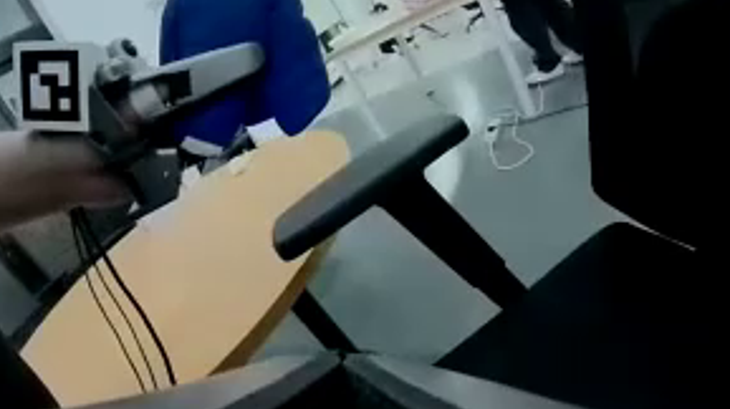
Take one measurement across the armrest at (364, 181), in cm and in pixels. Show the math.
Physical size ≈ 23.4 cm
Opposite edges: (274, 243), (458, 118)
Size in pixels = √((458 - 274)² + (243 - 118)²) = 222 px
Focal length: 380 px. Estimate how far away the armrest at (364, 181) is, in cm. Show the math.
Distance = focal length × physical size / size in pixels = 380 × 23.4 / 222 = 40.1 cm
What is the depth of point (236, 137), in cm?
29.8
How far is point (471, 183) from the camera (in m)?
1.760
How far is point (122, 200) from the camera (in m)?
0.285
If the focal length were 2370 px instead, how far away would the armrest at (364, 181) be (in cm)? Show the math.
Distance = focal length × physical size / size in pixels = 2370 × 23.4 / 222 = 249.8 cm
